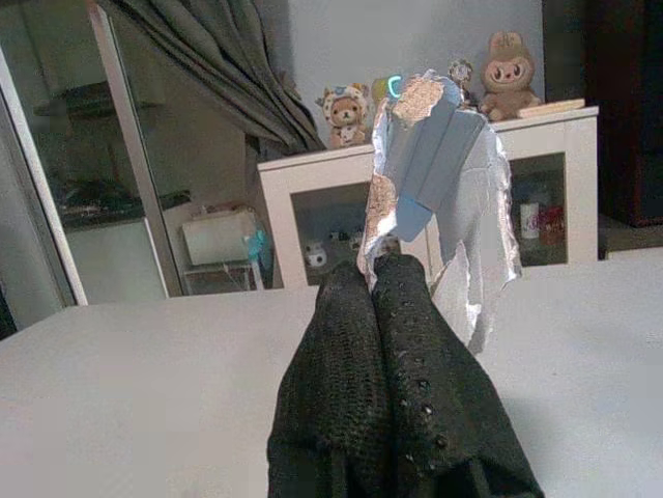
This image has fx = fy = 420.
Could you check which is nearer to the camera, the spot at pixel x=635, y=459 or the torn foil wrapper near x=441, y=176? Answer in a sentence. Of the torn foil wrapper near x=441, y=176 and the spot at pixel x=635, y=459, the one nearer the lens is the torn foil wrapper near x=441, y=176.
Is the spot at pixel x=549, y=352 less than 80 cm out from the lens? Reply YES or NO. YES
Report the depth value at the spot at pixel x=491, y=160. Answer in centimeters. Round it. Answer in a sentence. The camera sees the spot at pixel x=491, y=160 at a depth of 12 cm.
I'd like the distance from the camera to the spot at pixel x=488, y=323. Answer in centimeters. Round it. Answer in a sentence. The range from the camera to the spot at pixel x=488, y=323 is 12 cm.
